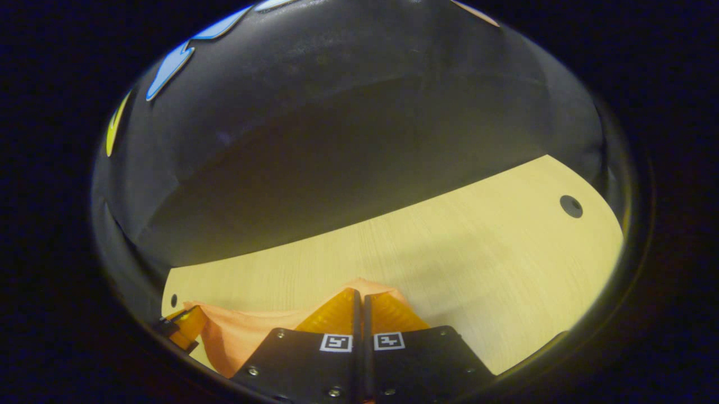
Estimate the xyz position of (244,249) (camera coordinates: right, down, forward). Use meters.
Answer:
(-0.230, 0.098, 0.296)

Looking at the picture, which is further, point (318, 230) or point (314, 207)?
point (318, 230)

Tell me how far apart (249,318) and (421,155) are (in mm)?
355

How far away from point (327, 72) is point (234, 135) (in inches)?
4.96

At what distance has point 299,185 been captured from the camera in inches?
8.68

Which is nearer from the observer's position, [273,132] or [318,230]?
[273,132]

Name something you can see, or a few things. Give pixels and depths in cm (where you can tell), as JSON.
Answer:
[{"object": "shirt", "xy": [247, 331]}, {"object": "table", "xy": [477, 252], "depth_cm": 18.1}]

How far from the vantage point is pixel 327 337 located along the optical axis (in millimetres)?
62

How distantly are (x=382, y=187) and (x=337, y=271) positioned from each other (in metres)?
0.14

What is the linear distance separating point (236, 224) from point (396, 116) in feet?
0.97

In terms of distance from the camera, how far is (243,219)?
0.795ft

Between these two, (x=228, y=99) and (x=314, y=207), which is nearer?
(x=228, y=99)

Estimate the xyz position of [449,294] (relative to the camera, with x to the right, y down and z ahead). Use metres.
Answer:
(0.094, 0.106, 0.153)

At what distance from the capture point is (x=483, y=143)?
0.22 metres

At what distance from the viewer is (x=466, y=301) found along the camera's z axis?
13.8 centimetres

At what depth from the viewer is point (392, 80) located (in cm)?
14.1

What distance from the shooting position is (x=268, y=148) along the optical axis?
0.17 m

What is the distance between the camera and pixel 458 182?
0.27 metres
